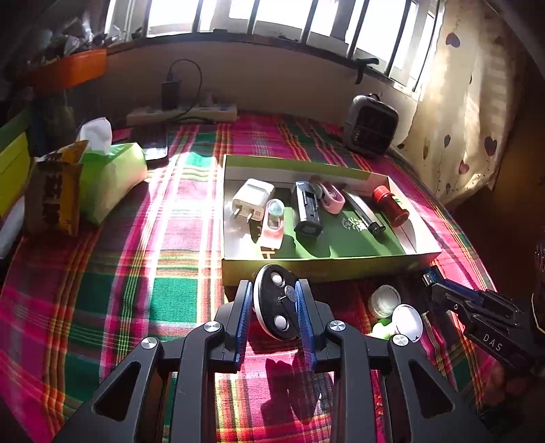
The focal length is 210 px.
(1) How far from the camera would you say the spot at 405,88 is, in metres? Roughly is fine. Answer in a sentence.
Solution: The distance between the lens and the spot at 405,88 is 0.46 m.
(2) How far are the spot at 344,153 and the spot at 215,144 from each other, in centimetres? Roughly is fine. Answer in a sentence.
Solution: The spot at 344,153 and the spot at 215,144 sit about 26 cm from each other.
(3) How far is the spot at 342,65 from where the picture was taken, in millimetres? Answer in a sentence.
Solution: The range from the camera to the spot at 342,65 is 411 mm.
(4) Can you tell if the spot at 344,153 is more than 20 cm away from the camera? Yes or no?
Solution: yes
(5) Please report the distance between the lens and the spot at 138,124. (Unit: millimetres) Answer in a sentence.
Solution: Along the camera's viewing axis, the spot at 138,124 is 339 mm out.
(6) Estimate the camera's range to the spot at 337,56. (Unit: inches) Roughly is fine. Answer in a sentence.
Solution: The spot at 337,56 has a depth from the camera of 16 in.
